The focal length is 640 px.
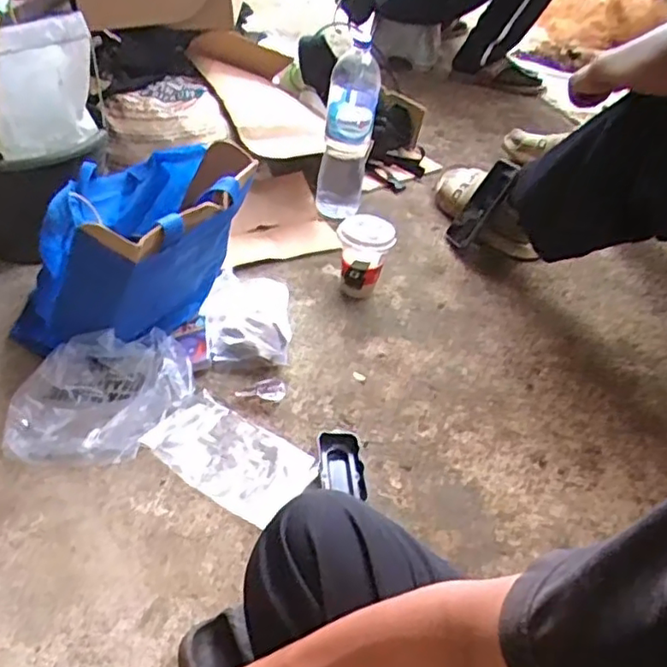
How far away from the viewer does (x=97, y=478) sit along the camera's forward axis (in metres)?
0.739

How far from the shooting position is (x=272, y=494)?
0.743m

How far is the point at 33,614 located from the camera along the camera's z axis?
619 millimetres

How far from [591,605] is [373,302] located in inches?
29.64

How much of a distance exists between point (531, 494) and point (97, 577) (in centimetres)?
50.6

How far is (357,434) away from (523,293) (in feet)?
1.457

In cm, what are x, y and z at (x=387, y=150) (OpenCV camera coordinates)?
(12.2, -40.9, 143.8)

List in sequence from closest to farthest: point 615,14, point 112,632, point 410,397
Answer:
point 112,632 < point 410,397 < point 615,14

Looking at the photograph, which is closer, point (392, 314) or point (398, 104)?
point (392, 314)

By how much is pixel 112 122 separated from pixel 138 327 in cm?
51.0

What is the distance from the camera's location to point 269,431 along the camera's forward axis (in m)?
0.819

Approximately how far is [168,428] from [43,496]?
15.8cm

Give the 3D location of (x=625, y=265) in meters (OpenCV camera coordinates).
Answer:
(0.521, -0.121, 1.143)

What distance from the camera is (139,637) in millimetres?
611

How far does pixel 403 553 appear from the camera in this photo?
1.565 ft

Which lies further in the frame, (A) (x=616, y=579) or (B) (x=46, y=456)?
(B) (x=46, y=456)

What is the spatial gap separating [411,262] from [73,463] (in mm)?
661

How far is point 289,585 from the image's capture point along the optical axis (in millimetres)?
470

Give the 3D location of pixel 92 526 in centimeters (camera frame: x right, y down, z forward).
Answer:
(-26.0, 20.8, 69.3)

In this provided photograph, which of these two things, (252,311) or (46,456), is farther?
(252,311)

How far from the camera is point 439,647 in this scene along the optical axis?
1.194 feet

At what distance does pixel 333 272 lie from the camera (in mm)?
1113

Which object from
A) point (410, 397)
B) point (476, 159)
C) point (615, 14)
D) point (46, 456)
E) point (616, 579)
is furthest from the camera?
point (615, 14)
